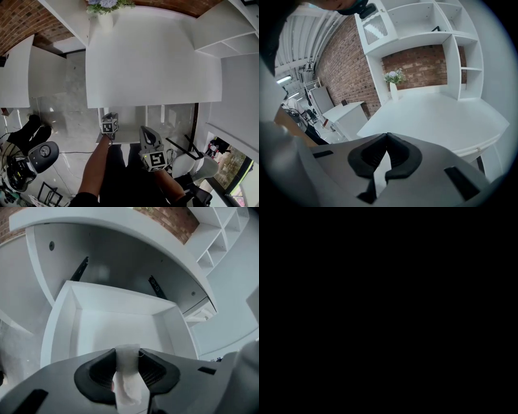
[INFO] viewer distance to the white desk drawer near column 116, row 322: 172 millimeters
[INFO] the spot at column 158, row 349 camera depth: 182 millimeters
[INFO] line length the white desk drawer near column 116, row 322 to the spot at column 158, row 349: 139 millimeters
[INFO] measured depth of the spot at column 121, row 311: 188 millimeters
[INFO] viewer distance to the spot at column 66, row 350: 91 millimeters
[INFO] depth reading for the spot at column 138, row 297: 155 millimeters
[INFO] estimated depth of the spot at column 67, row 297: 97 millimeters
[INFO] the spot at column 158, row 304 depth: 192 millimeters
